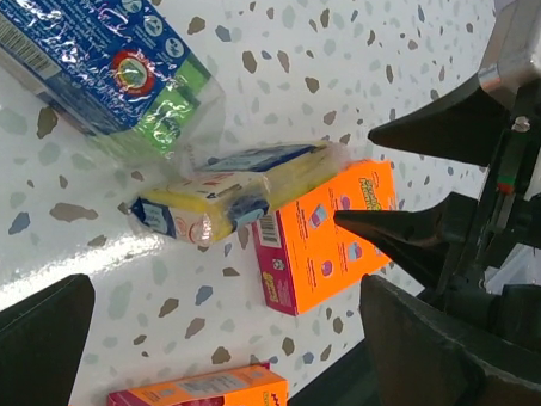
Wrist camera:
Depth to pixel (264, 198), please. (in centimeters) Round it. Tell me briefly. 30 centimeters.
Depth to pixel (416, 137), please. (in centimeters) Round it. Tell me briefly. 30 centimeters.
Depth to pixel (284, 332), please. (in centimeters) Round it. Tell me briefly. 43 centimeters.
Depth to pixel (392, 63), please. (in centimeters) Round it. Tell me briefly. 53 centimeters.
